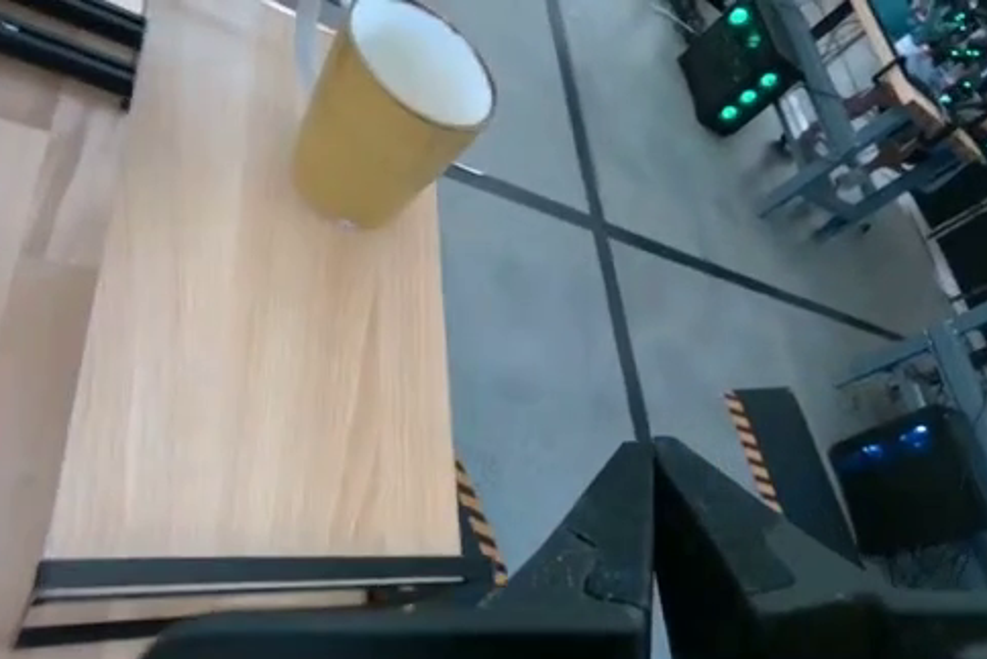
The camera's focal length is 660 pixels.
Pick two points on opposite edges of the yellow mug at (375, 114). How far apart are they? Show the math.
True span ≈ 11.2 cm
Edges: (304, 114), (490, 114)
Span in the image = 490 - 304 = 186 px
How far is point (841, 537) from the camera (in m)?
2.498
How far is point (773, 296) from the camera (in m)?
2.999
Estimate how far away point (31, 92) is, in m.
0.488
